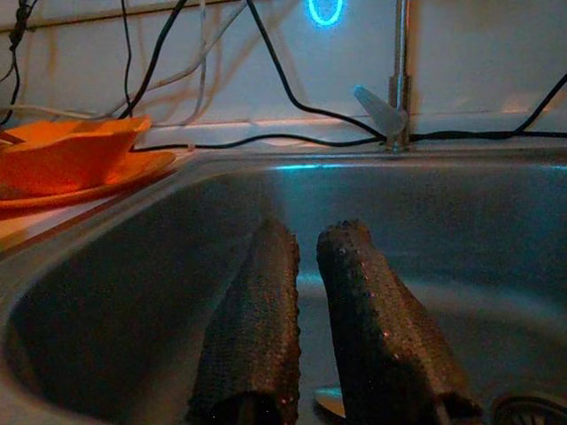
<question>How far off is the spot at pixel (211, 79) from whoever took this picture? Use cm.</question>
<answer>53.9cm.</answer>
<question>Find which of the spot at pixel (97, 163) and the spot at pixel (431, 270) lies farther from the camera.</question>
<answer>The spot at pixel (431, 270).</answer>
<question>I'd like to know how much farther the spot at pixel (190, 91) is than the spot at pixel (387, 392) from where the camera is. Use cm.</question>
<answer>49.6cm.</answer>
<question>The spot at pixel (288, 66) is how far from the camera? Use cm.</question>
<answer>50.6cm.</answer>
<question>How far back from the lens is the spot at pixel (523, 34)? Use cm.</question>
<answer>42.3cm.</answer>
